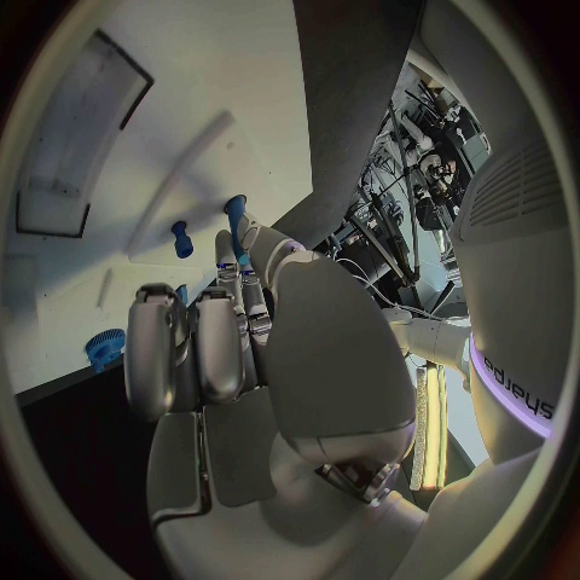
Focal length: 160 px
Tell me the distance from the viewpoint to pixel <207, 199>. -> about 107mm
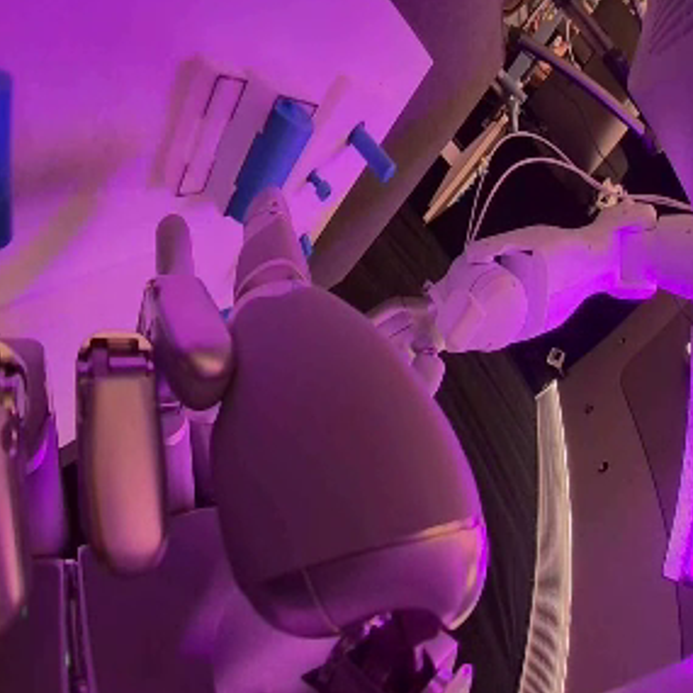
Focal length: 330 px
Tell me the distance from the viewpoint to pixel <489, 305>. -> about 371mm
